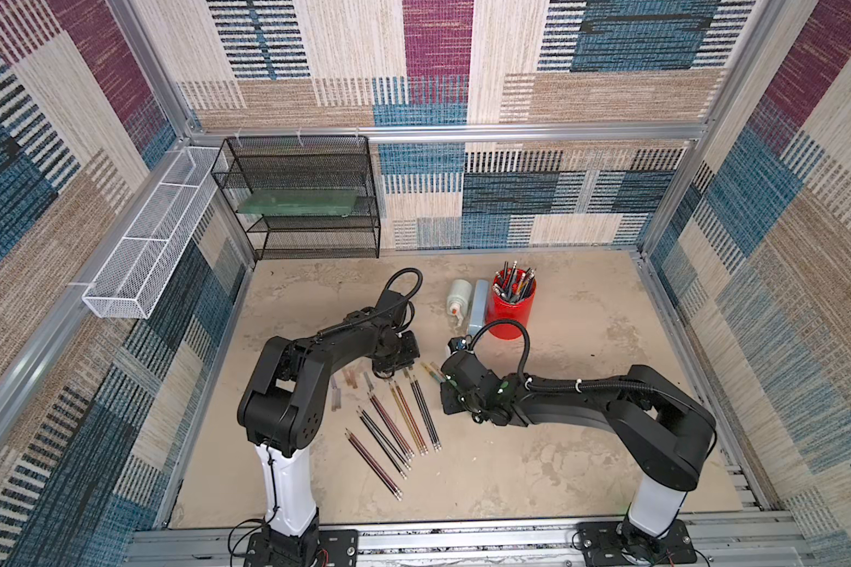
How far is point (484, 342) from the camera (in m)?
1.03
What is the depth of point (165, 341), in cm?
87.8
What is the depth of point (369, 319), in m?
0.71
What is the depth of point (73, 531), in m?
0.65
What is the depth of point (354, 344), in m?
0.65
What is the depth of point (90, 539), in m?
0.68
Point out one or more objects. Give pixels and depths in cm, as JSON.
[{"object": "yellow striped pencil", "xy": [393, 389], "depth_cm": 95.6}, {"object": "red striped pencil", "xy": [359, 444], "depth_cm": 87.2}, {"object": "black white striped pencil", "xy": [365, 423], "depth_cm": 90.1}, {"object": "white wire mesh basket", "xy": [132, 284], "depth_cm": 71.3}]
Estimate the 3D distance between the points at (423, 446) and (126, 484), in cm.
55.6
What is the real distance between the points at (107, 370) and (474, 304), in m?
0.75
